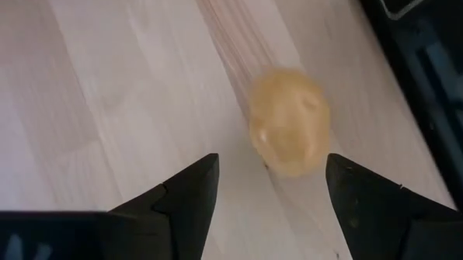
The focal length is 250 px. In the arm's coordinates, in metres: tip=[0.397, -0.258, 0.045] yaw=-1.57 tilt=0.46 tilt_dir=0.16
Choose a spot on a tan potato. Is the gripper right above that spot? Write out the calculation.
Tan potato: at (289, 121)
Spot straight below the gripper: (273, 163)
Error right in the picture ≈ 0.008 m
Error up in the picture ≈ 0.023 m
Picture right, in the arm's axes = (cos(yaw), sin(yaw)) = (cos(-1.57), sin(-1.57)) = (0.001, -1.000)
Picture up, in the arm's axes = (-sin(yaw), cos(yaw)) = (1.000, 0.001)
Move = error right × picture right + error up × picture up = 0.008 × (0.001, -1.000) + 0.023 × (1.000, 0.001) = (0.023, -0.008) m
New position = tip + move = (0.397, -0.258) + (0.023, -0.008) = (0.420, -0.266) m
Length of the move = √(0.023² + (-0.008)²) = 0.024 m
Lined up (within 0.02 m)? 0.024 ≥ 0.02, so no
